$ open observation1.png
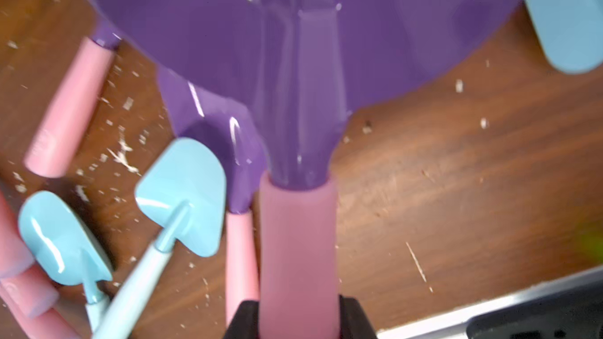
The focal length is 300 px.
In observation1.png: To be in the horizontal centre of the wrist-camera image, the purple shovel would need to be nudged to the right.
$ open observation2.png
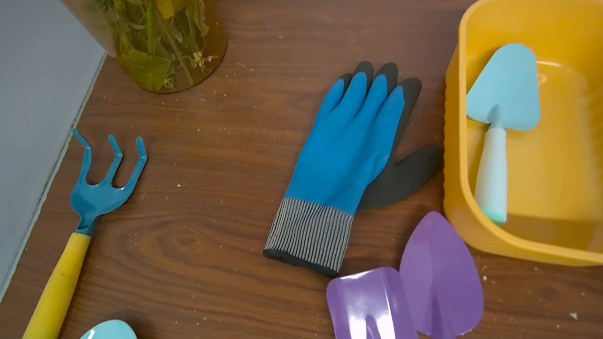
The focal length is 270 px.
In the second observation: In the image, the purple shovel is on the right.
